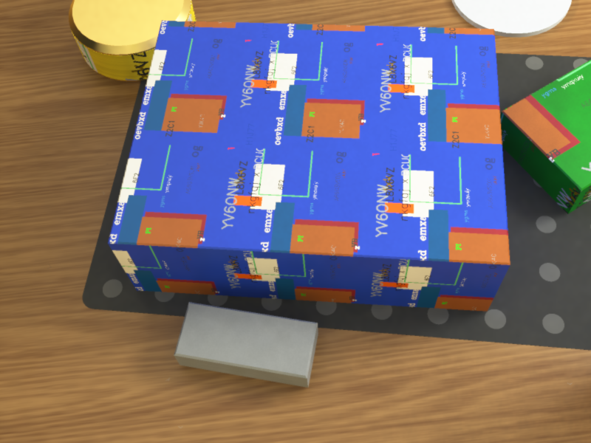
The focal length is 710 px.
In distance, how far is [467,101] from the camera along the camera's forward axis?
39.6 centimetres

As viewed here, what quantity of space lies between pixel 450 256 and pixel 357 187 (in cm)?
6.1

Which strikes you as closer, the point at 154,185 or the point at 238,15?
the point at 154,185

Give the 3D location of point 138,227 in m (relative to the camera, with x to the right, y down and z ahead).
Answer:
(-0.082, 0.003, 0.367)

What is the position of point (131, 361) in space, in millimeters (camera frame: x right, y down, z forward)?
(-92, 79, 397)

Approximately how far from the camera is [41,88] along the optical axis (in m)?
0.498

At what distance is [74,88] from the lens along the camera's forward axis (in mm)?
497

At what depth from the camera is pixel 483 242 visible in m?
0.352

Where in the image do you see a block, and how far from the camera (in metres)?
[247,344], 0.378 metres

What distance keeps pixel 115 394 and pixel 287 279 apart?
0.114 metres

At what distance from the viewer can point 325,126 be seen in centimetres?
39.2

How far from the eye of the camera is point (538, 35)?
49.9 centimetres

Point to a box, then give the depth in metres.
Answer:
(318, 165), 0.380 metres

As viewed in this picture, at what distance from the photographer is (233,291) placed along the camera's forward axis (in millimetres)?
405

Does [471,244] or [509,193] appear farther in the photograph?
[509,193]

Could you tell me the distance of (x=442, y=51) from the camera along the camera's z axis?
415mm

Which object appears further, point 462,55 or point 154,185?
point 462,55

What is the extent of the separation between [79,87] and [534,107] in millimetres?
306

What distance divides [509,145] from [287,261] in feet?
0.572

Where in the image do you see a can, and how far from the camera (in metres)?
[123,33], 0.472 metres
